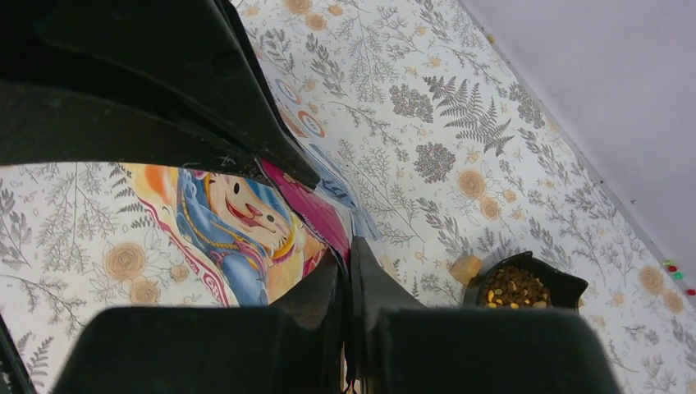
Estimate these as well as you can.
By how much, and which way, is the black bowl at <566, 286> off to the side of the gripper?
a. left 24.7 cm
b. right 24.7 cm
b. right 24.7 cm
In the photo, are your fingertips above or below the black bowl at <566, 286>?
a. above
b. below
a. above
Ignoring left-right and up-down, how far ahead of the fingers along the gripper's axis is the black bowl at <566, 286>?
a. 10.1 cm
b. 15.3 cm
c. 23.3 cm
a. 10.1 cm
